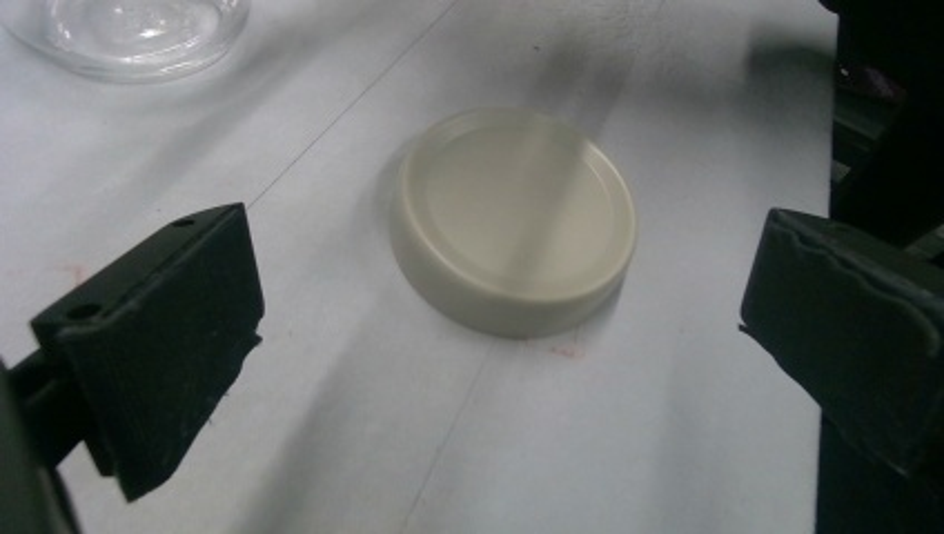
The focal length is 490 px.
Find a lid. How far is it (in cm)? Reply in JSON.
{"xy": [513, 219], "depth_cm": 15.5}
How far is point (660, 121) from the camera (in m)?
0.227
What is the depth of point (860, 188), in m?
0.382
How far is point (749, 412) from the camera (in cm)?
15.9
